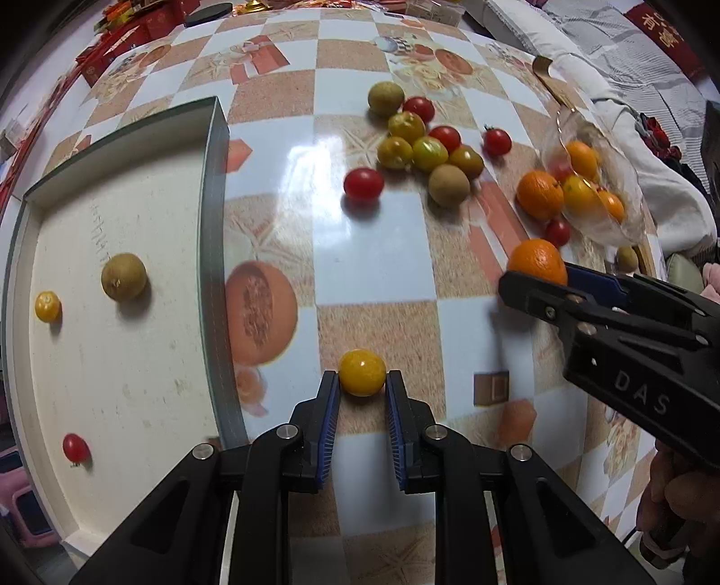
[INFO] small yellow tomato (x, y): (x=362, y=372)
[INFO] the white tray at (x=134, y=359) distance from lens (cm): 11.5
